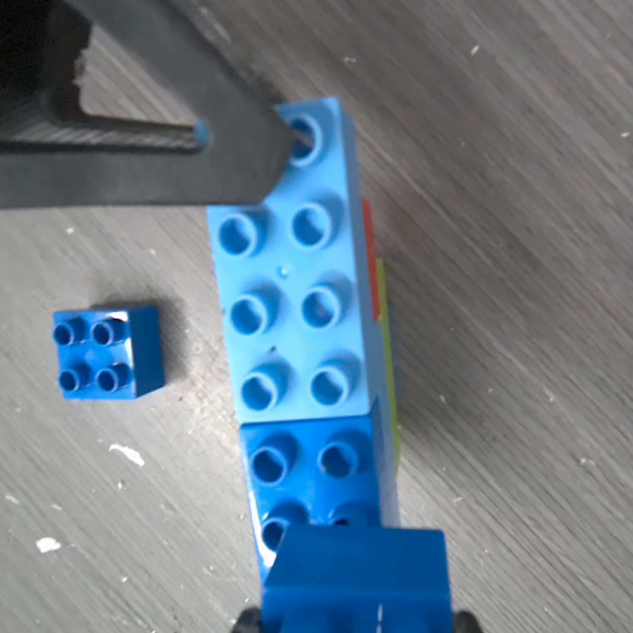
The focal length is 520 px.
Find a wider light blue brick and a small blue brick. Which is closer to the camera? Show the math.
Wider light blue brick: at (306, 365), depth: about 11.1 cm
Small blue brick: at (358, 602), depth: about 8.3 cm
Compare the depths: 8.3 < 11.1
Answer: small blue brick
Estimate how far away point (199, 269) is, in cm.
20.0
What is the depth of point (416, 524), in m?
0.198
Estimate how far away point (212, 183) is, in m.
0.096
